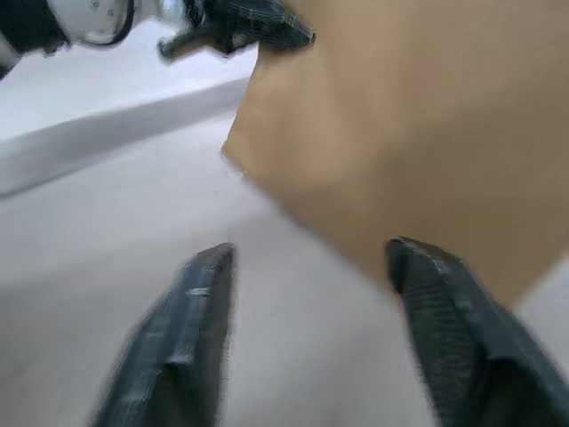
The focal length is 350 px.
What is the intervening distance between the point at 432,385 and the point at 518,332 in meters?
0.025

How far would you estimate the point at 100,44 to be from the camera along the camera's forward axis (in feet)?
0.897

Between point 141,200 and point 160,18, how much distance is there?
0.488ft

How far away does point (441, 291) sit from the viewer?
72 millimetres

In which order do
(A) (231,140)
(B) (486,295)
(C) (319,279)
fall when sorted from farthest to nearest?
(A) (231,140) > (C) (319,279) > (B) (486,295)

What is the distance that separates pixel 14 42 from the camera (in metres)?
0.238

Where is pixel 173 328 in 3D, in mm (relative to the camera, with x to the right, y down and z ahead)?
(-19, 21, 64)

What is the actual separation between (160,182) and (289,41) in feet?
0.456

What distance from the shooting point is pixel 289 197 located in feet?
0.803

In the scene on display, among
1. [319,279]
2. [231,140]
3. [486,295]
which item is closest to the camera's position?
[486,295]

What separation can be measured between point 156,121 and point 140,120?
1.6cm

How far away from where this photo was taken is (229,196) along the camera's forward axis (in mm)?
258

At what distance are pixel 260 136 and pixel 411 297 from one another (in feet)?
0.629

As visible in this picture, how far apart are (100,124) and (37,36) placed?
0.099m

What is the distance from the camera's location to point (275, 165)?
9.87 inches

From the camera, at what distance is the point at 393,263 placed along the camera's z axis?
0.098 meters

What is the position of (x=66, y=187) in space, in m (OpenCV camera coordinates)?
(-0.166, -0.021, 0.270)

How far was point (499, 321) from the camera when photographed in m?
0.062

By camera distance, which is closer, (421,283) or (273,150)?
(421,283)

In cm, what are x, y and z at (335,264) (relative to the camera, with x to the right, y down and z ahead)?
(3.3, 3.0, 21.0)

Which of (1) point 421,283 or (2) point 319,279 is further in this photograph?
(2) point 319,279

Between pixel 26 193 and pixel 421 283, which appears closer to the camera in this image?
pixel 421 283

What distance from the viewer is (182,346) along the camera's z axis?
0.199 feet
